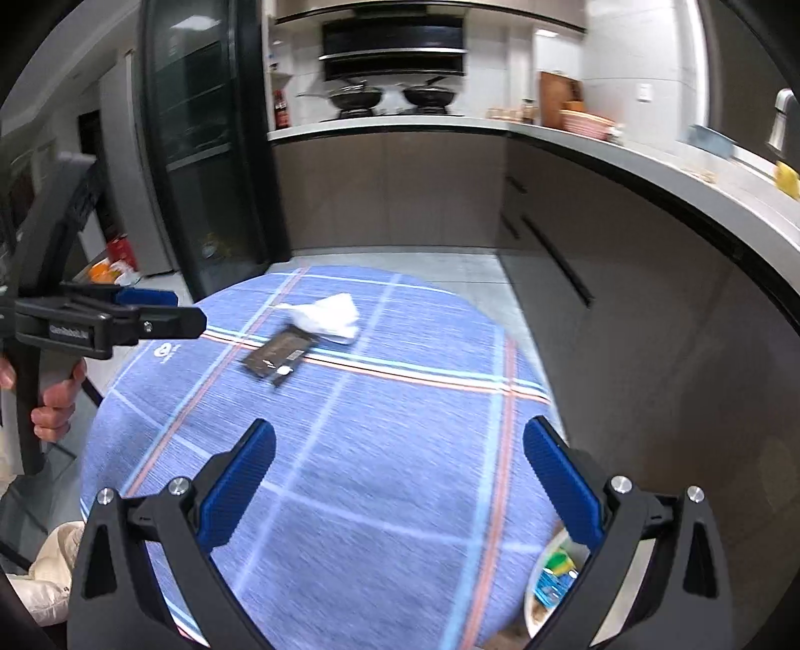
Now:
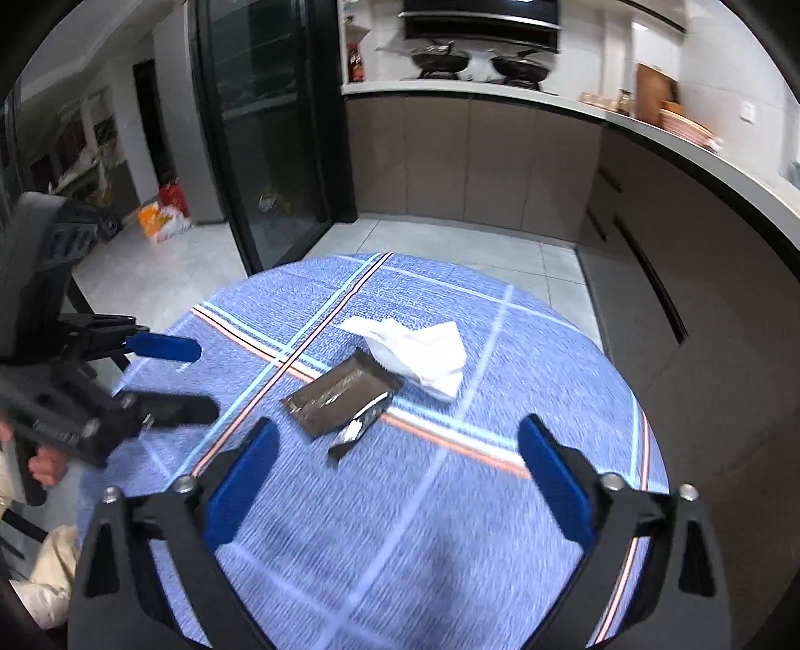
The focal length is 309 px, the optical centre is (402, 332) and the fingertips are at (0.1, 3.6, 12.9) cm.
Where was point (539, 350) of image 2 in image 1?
[415, 307]
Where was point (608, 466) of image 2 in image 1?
[474, 371]
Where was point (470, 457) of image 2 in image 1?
[367, 375]
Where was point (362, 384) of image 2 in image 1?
[291, 343]
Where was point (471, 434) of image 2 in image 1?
[367, 361]
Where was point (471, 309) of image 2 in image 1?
[366, 291]
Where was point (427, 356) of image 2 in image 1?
[328, 314]
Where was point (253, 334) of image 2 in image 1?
[214, 330]
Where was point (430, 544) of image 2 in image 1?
[342, 430]
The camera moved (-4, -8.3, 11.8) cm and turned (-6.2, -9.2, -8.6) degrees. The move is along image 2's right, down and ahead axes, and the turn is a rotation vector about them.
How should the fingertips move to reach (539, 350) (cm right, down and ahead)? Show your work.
Match in image 1: (415, 307)
Lens distortion: small
With the camera's turn undone = (415, 307) rotated by (6.2, 9.2, 8.6) degrees = (472, 278)
Parallax in y = 278 - 350 = -72 px
Pixels from centre = 278 - 332 = -54 px
Depth = (focal length × move down - pixels from centre × move ahead) / parallax = (309 × (-8.3) - (-54) × 11.8) / (-72) = (-2564.7 - (-637.2)) / (-72) = -1927.5 / (-72) = 26.8 cm
Right of the camera ≈ 12.7 cm
Down from the camera ≈ 1.6 cm
Offset = (right, down, depth) - fingertips = (12.7, 1.6, 26.8) - (0.1, 3.6, 12.9) = (12.6, -2.0, 13.9) cm
Is that point where the fingertips would close? no
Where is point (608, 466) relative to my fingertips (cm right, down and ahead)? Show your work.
Match in image 1: (474, 371)
Lens distortion: too large to triangulate
Depth ≈ 18.6 cm
Right of the camera ≈ 16.2 cm
Down from the camera ≈ 10.5 cm
Offset = (right, down, depth) - fingertips = (16.2, 10.5, 18.6) - (0.1, 3.6, 12.9) = (16.1, 6.9, 5.7) cm
Is that point where the fingertips would close? no
